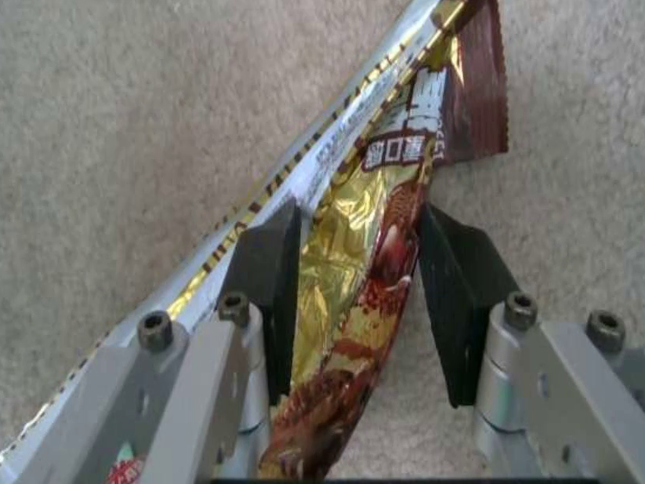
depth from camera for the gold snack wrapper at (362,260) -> 12.1 centimeters
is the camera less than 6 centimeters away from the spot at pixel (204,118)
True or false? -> False
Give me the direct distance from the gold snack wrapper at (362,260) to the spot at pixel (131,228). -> 8.9 centimeters
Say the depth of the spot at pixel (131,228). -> 14.5 centimeters
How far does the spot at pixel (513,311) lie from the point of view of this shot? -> 7.9 centimeters
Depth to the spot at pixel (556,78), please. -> 12.9 centimeters
